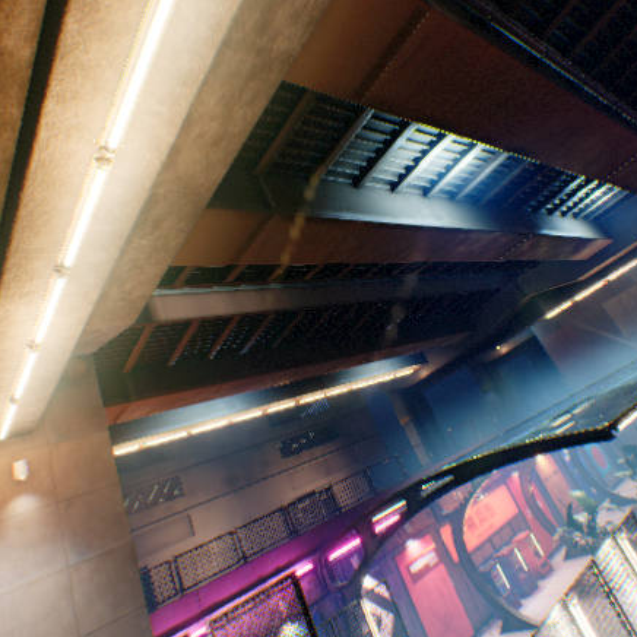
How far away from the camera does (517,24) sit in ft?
33.8

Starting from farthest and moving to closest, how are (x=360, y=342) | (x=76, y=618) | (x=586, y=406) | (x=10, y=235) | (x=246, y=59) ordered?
(x=360, y=342) > (x=586, y=406) > (x=76, y=618) > (x=10, y=235) > (x=246, y=59)

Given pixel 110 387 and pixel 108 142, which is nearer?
pixel 108 142

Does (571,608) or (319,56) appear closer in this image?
(319,56)

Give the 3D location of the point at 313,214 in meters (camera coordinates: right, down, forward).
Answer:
(-0.11, -2.72, 11.73)

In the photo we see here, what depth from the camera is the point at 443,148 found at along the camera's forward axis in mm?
14097

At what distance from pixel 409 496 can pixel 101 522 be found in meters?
8.94

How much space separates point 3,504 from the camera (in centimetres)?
1209

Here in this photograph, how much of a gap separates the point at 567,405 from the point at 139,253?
16788 mm

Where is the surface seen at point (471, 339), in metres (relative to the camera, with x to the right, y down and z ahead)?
(11.66, 1.43, 35.40)

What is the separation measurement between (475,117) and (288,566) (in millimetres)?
17602

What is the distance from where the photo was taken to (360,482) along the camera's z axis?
4912cm

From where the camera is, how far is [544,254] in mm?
24039

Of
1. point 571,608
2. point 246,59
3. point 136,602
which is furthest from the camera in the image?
point 136,602

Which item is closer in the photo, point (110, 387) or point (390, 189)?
point (390, 189)

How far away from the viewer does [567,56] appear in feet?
38.6

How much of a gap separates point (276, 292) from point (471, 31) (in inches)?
554

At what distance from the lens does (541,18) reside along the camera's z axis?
10.5 meters

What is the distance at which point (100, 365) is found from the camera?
18179 mm

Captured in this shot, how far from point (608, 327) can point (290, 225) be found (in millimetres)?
35453

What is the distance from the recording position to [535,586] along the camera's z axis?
81.0 feet

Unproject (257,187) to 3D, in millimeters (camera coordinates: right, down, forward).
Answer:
(-1444, -3194, 11043)

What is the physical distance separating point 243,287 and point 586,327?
104 feet
